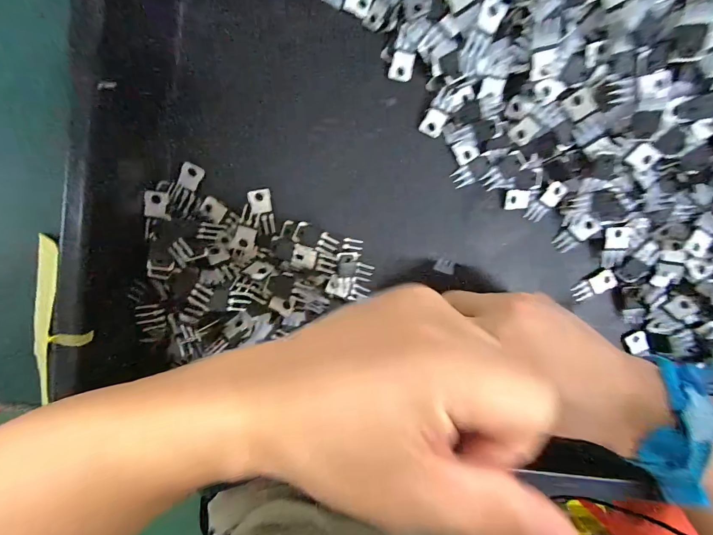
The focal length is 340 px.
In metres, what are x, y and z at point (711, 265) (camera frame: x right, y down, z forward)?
(0.271, -0.002, 0.257)

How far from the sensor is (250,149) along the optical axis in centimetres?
26.2

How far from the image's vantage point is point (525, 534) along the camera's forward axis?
0.324ft

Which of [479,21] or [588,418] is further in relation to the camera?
[479,21]

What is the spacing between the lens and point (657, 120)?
0.707ft

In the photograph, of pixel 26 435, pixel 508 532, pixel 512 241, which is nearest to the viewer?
pixel 508 532

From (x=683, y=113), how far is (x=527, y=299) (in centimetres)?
16.0

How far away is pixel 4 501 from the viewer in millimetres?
166

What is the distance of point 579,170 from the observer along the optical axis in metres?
0.252

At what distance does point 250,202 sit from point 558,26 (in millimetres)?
239

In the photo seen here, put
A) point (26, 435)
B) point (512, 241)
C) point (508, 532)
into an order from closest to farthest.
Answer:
point (508, 532)
point (26, 435)
point (512, 241)

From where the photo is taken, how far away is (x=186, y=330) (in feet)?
0.764

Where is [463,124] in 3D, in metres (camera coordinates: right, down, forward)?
(0.081, -0.110, 0.258)

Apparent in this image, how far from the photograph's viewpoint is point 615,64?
0.717 feet

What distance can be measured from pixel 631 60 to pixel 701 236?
13.9 cm

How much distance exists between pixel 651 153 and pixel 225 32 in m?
0.312

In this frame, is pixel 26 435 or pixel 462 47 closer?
pixel 26 435

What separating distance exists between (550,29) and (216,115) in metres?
0.238

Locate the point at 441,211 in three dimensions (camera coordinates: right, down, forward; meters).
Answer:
(0.069, -0.046, 0.277)

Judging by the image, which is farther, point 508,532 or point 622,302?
point 622,302

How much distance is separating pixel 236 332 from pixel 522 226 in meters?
0.241

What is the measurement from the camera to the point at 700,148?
227 mm

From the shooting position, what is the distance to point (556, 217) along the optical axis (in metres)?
0.274
